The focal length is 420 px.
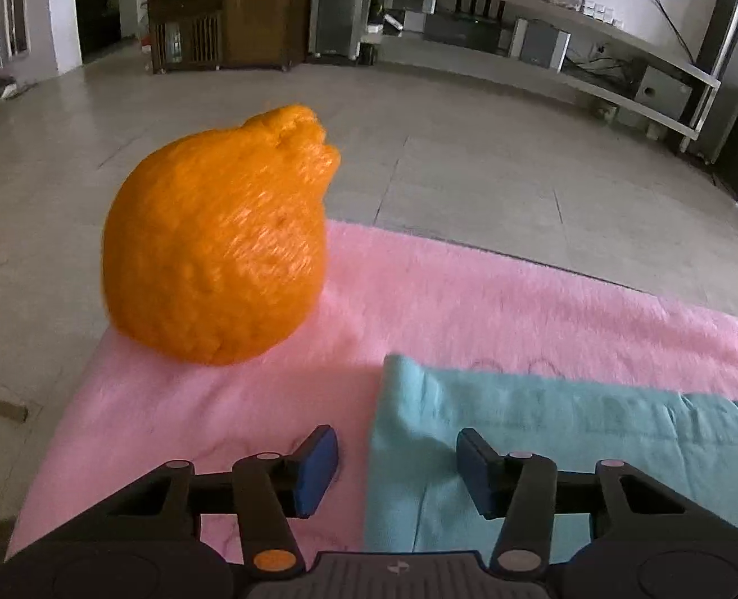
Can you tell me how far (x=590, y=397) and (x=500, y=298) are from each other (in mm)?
67

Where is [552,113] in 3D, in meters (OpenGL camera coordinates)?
(0.784, 0.842, -1.591)

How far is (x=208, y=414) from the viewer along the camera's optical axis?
0.494 ft

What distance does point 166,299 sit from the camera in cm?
13.2

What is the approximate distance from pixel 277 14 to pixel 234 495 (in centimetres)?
190.5

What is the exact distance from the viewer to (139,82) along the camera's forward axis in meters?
1.646

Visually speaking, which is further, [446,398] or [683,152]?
[683,152]

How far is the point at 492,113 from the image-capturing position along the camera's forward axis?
4.828 feet

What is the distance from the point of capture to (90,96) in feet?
5.220

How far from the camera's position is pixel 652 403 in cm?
16.4

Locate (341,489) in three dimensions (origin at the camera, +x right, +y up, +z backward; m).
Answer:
(-0.010, -0.066, -0.135)

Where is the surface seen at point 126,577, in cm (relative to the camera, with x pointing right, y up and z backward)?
(-4.0, -4.2, -4.7)

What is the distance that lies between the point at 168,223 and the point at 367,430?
0.336 ft

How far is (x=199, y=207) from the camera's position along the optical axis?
0.415 ft

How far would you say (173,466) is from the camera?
89 mm

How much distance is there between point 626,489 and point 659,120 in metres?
2.062

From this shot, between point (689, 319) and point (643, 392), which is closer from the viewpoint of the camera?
point (643, 392)

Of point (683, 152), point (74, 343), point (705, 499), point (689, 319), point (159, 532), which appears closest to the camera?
point (159, 532)

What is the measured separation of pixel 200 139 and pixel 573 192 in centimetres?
121.4

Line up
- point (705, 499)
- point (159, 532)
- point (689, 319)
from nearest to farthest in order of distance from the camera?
point (159, 532) → point (705, 499) → point (689, 319)

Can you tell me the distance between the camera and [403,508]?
0.129m

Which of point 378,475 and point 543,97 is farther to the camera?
point 543,97

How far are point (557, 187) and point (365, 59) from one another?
3.760 feet
